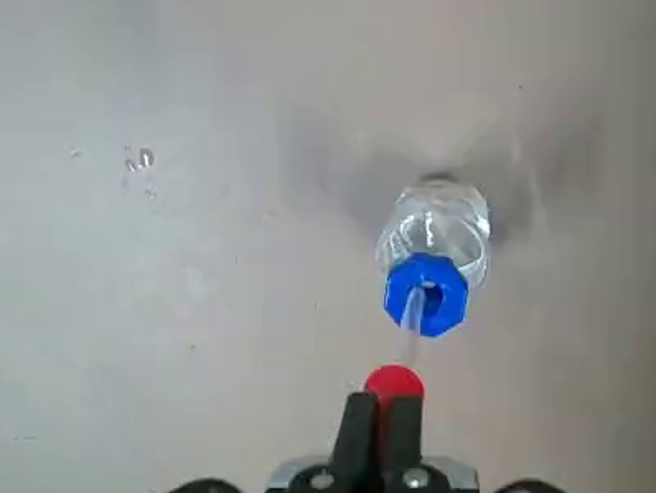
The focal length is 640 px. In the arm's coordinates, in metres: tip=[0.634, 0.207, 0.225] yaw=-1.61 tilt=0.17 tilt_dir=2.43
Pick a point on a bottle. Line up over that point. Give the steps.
Bottle: pixel (432, 248)
Spot straight below the gripper: (431, 266)
Offset right in the picture ~ -0.001 m
Offset up in the picture ~ 0.002 m
Picture right, in the arm's axes = (cos(yaw), sin(yaw)) = (cos(-1.61), sin(-1.61)) = (-0.039, -0.999)
Picture up, in the arm's axes = (-sin(yaw), cos(yaw)) = (0.999, -0.039)
Move = offset right * picture right + offset up * picture up = -0.001 * (-0.039, -0.999) + 0.002 * (0.999, -0.039) = (0.002, 0.001) m
New position = tip + move = (0.634, 0.207) + (0.002, 0.001) = (0.636, 0.208) m
Length of the move = sqrt(0.002**2 + 0.001**2) = 0.002 m
Lined up before moving (within 0.02 m)? 0.002 < 0.02, so yes
